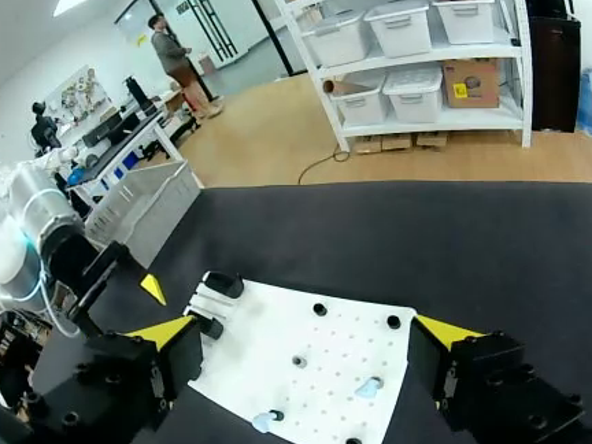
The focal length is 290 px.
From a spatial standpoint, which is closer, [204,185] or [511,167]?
[511,167]

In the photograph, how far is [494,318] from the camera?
0.213 meters

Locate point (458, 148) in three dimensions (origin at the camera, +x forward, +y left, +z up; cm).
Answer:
(140.9, -90.6, 41.4)

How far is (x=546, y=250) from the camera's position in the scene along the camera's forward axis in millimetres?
221

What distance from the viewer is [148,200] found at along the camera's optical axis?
2.386 ft

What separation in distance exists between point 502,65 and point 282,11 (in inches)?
54.32

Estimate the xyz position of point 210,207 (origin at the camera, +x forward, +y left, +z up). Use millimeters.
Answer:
(551, 168, 28)

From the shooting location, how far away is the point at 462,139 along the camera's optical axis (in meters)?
1.446

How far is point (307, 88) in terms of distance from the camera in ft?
9.478

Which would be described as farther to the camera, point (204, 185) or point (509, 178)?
point (204, 185)

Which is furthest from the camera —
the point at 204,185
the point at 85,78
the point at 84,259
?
the point at 85,78

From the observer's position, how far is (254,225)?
45.6 centimetres

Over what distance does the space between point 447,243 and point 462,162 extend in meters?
1.313

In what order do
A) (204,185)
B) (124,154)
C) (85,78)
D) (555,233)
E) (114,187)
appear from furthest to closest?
1. (85,78)
2. (204,185)
3. (124,154)
4. (114,187)
5. (555,233)

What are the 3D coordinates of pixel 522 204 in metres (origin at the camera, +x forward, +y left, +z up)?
(0.268, -0.269, 0.020)

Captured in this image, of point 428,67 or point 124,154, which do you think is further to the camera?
point 124,154

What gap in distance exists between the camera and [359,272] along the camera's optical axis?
1.044 feet

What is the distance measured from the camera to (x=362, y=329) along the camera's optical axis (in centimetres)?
26.5

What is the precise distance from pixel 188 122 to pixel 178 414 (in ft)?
12.268

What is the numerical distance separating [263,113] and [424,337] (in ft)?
10.005

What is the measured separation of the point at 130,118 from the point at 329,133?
1488mm

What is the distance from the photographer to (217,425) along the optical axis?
25.2 centimetres
